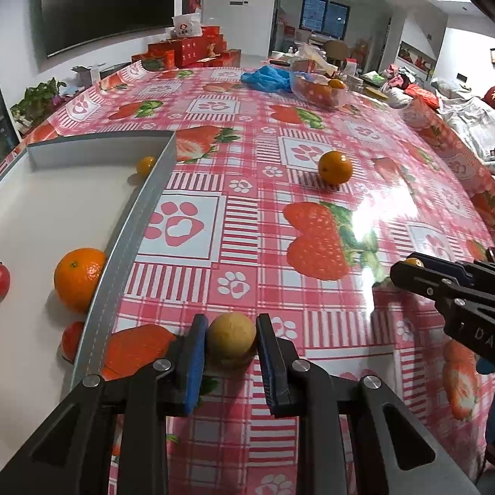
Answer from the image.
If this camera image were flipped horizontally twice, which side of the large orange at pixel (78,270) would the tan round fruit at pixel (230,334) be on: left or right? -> Right
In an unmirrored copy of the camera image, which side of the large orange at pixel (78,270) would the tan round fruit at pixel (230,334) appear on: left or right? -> Right
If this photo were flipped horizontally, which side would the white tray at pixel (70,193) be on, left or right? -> Right
